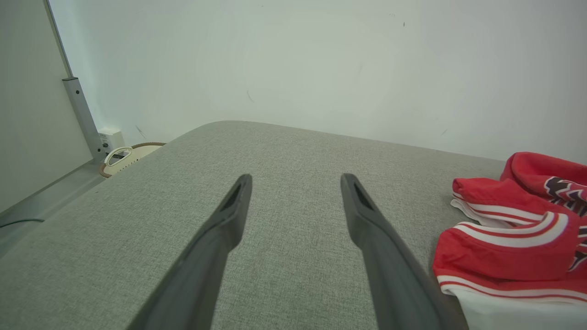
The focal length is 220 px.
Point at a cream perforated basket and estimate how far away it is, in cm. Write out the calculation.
Pixel: (133, 150)
Edges: (99, 170), (148, 142)
Apparent size = sqrt((148 - 99)^2 + (170 - 142)^2) = 56 px
True size: about 18.1 cm
Distance from the camera = focal length * true size / apparent size = 220 * 18.1 / 56 = 71.1 cm
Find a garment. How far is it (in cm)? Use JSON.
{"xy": [508, 259], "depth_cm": 18.1}
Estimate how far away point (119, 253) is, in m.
0.205
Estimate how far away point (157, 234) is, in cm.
22.3
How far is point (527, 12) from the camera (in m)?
0.435
